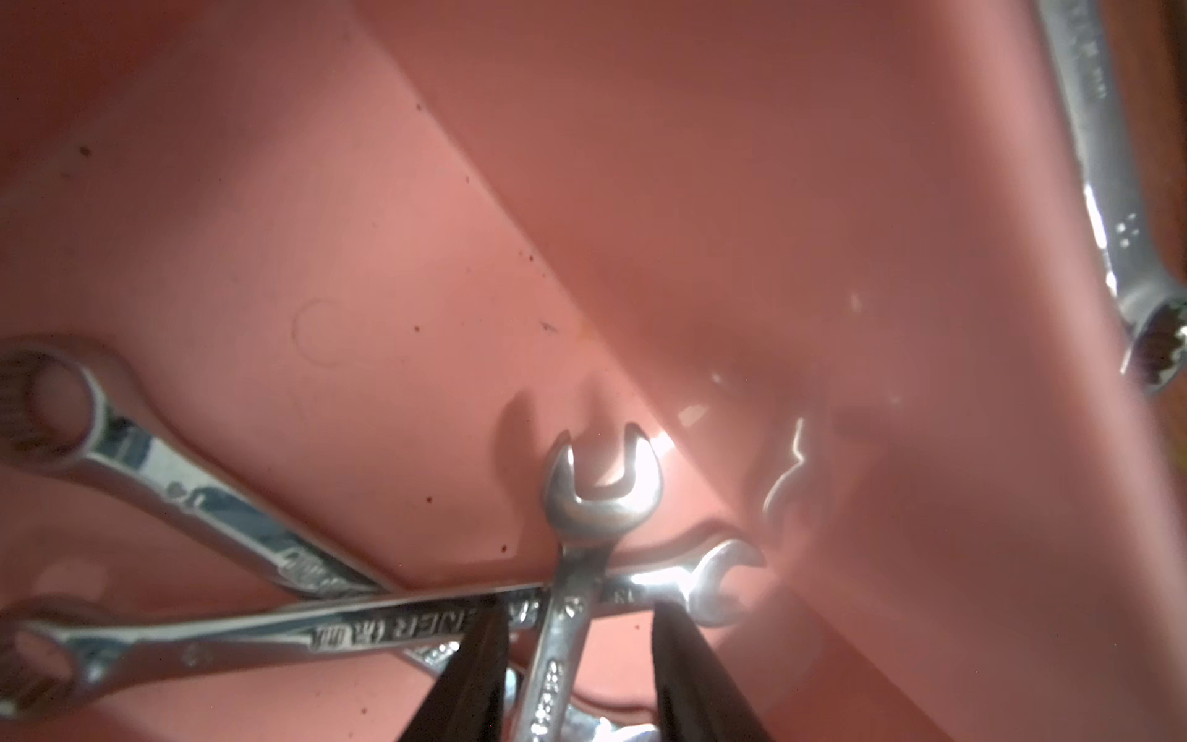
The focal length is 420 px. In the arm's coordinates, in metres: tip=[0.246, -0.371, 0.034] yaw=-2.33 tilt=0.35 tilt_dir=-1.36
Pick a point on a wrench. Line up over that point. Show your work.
Wrench: at (604, 515)
Going straight down, the gripper lands at: (579, 580)
Error right in the picture: about 0.006 m
Error up in the picture: about 0.017 m
Picture right, in the arm's axes = (cos(yaw), sin(yaw)) = (cos(-2.33), sin(-2.33)) = (-0.688, -0.725)
Picture up, in the arm's axes = (-sin(yaw), cos(yaw)) = (0.725, -0.688)
Move = error right * picture right + error up * picture up = 0.006 * (-0.688, -0.725) + 0.017 * (0.725, -0.688) = (0.008, -0.016) m
Goal = tip + move = (0.246, -0.371) + (0.008, -0.016) = (0.254, -0.387) m
Distance to move = sqrt(0.008^2 + (-0.016)^2) = 0.018 m
Lined up before moving (within 0.02 m)? 0.018 < 0.02, so yes
